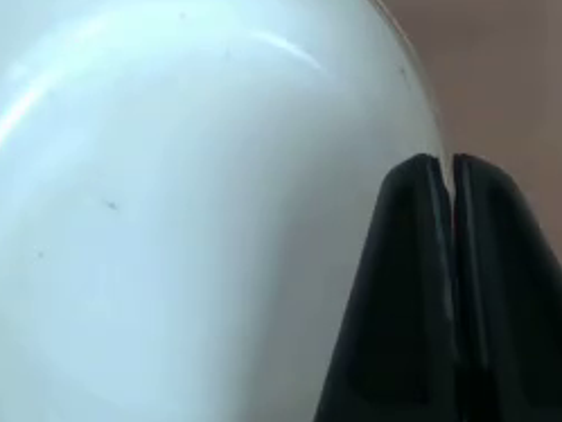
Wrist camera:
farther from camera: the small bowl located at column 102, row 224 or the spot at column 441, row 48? spot at column 441, row 48
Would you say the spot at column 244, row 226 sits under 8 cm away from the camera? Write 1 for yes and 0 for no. 0
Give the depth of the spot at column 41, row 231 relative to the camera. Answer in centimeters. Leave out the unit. 17.6
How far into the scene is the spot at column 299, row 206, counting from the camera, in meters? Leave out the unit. 0.152
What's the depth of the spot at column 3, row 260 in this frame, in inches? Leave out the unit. 7.0
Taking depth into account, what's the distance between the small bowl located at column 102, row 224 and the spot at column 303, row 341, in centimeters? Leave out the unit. 5.4
